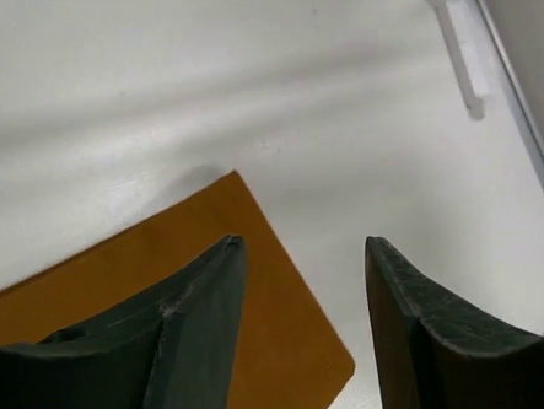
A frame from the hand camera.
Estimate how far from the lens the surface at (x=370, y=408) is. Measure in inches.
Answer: 19.2 inches
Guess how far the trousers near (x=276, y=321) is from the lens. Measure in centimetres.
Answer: 44.4 centimetres
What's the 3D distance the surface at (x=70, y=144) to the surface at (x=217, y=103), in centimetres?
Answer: 14.4 centimetres
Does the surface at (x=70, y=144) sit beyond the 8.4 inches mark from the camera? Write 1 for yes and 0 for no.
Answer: 1
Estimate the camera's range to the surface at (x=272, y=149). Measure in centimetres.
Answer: 50.9 centimetres
